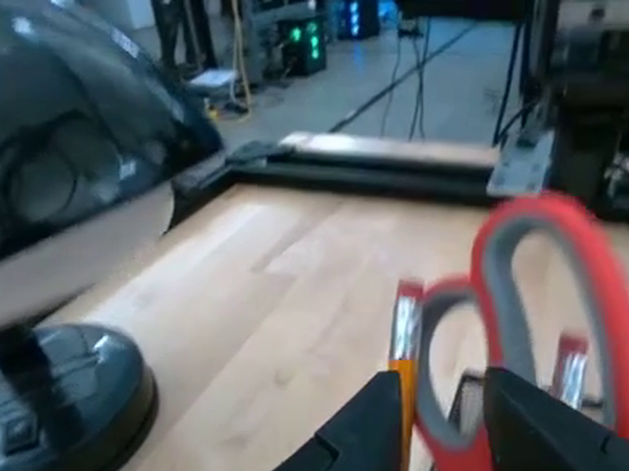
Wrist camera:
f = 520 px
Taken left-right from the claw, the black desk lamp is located 9.6 centimeters to the left.
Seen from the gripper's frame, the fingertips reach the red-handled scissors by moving 2.6 centimeters to the right, 3.2 centimeters up and 1.9 centimeters forward.
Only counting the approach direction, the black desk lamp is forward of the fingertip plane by 3.5 centimeters.
